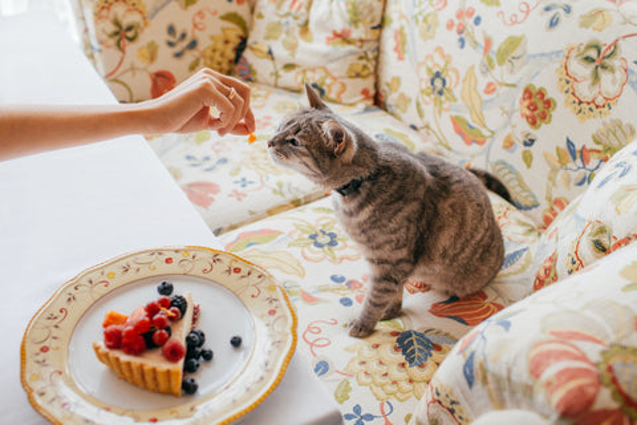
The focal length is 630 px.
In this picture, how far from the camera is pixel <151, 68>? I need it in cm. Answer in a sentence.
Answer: In this image, the depth of pixel <151, 68> is roughly 129.3 centimeters.
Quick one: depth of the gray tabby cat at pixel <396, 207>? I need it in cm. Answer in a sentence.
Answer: In this image, the depth of the gray tabby cat at pixel <396, 207> is roughly 88.0 centimeters.
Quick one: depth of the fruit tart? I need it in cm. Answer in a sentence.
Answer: From where the picture was taken, the fruit tart is about 60.3 centimeters away.
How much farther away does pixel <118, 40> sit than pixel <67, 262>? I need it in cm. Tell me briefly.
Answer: The extra depth of pixel <118, 40> over pixel <67, 262> is 52.6 centimeters.
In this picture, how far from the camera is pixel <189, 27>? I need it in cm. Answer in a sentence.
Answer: From the viewpoint of this photo, pixel <189, 27> is 128.3 centimeters away.
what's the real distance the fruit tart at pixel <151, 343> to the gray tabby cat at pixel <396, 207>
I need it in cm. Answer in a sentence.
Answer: The actual distance between the fruit tart at pixel <151, 343> and the gray tabby cat at pixel <396, 207> is close to 40.6 centimeters.
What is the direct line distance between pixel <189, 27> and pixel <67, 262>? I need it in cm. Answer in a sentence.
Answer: Pixel <67, 262> lies at a distance from pixel <189, 27> of about 72.1 centimeters.
